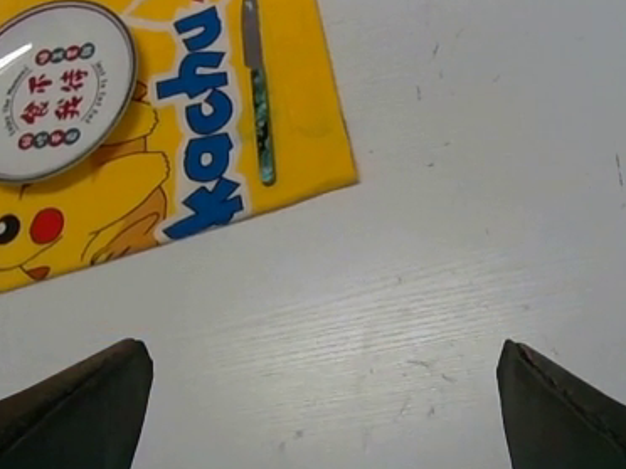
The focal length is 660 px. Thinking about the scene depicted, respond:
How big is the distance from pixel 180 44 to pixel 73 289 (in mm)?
252

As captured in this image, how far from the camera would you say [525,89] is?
535 millimetres

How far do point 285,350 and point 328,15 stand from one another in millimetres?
310

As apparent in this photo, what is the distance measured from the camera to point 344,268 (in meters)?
0.52

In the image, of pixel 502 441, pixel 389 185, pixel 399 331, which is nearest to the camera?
pixel 502 441

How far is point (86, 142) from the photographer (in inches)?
24.88

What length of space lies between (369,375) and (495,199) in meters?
0.17

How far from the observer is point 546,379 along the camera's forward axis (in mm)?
114

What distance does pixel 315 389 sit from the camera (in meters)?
0.49

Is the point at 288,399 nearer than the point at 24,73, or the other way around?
the point at 288,399

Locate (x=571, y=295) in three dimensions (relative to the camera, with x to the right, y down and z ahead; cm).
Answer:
(18.7, 4.4, 46.5)

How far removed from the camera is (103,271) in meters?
0.58

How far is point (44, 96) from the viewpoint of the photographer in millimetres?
668

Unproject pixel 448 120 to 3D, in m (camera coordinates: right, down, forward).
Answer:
(0.112, -0.093, 0.543)

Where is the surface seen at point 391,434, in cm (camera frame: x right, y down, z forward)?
(5.6, 14.4, 46.4)

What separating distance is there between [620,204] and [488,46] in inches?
6.95

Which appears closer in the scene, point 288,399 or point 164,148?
point 288,399

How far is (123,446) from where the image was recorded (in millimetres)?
134

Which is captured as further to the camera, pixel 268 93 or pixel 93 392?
pixel 268 93

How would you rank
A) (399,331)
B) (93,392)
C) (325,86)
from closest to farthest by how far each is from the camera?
(93,392) → (399,331) → (325,86)

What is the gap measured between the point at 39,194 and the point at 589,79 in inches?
19.41

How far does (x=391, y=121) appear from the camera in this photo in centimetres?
55.8

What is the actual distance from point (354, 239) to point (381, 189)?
4.8 centimetres
